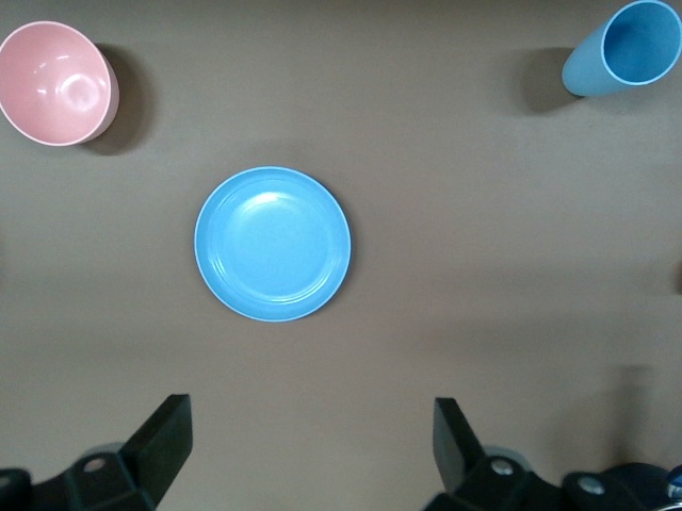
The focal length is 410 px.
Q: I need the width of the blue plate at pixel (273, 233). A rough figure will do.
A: about 197 mm
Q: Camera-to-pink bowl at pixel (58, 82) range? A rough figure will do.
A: about 501 mm
